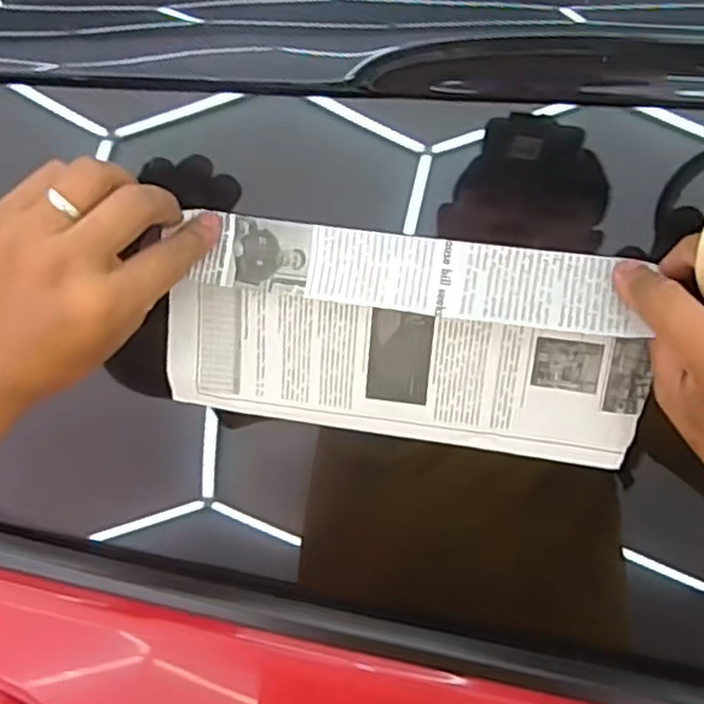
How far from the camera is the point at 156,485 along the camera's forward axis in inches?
54.62

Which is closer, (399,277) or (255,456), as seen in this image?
(399,277)

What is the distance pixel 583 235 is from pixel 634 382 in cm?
38.3

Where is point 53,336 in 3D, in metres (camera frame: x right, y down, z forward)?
(-0.137, -0.007, 0.333)

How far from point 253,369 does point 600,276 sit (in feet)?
0.663

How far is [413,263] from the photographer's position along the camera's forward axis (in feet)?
1.239

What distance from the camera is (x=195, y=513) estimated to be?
1437mm

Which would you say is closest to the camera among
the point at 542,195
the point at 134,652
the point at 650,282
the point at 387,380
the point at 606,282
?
the point at 650,282

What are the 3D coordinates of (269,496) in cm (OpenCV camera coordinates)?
(-16.8, 29.4, 145.0)

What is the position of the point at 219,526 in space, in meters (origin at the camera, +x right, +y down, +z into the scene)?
(-0.269, 0.355, 1.452)

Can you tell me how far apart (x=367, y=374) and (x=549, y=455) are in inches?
4.56

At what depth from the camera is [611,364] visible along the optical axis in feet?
1.243

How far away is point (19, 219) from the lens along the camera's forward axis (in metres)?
0.337

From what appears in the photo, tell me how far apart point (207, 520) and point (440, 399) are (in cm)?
114.7

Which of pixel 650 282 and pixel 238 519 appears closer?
pixel 650 282

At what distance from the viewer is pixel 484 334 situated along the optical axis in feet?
1.278

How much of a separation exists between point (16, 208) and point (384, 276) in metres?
0.182

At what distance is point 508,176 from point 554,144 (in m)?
0.053

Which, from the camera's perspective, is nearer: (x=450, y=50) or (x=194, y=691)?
(x=450, y=50)

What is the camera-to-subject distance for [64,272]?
12.90 inches

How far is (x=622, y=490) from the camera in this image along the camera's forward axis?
76.5 centimetres

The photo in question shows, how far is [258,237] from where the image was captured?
39.4 cm

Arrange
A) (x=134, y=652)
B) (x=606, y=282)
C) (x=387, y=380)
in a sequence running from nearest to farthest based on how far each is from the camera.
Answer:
(x=606, y=282)
(x=387, y=380)
(x=134, y=652)
